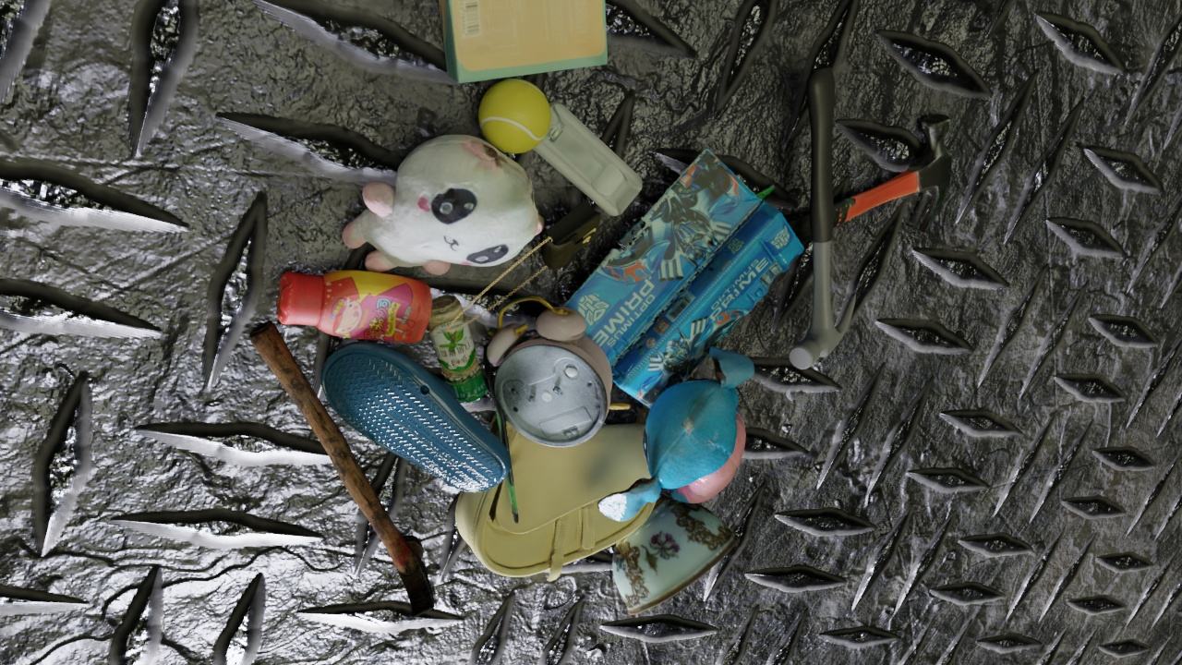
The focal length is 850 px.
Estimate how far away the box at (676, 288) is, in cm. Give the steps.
Edges: (776, 209), (617, 386)
True size: about 24.7 cm
Apparent size = sqrt((776 - 617)^2 + (386 - 209)^2) = 238 px
Depth = focal length * true size / apparent size = 850 * 24.7 / 238 = 88.2 cm
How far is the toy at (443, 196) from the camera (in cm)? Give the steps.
Edges: (343, 229), (543, 229)
True size: about 18.0 cm
Apparent size = 543 - 343 = 200 px
Depth = focal length * true size / apparent size = 850 * 18.0 / 200 = 76.5 cm
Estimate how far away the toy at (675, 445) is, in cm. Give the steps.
Edges: (718, 348), (624, 521)
True size: about 21.4 cm
Apparent size = sqrt((718 - 624)^2 + (521 - 348)^2) = 197 px
Depth = focal length * true size / apparent size = 850 * 21.4 / 197 = 92.3 cm
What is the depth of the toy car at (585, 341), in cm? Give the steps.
Edges: (564, 308), (601, 368)
True size: about 7.6 cm
Apparent size = sqrt((601 - 564)^2 + (368 - 308)^2) = 70 px
Depth = focal length * true size / apparent size = 850 * 7.6 / 70 = 92.3 cm
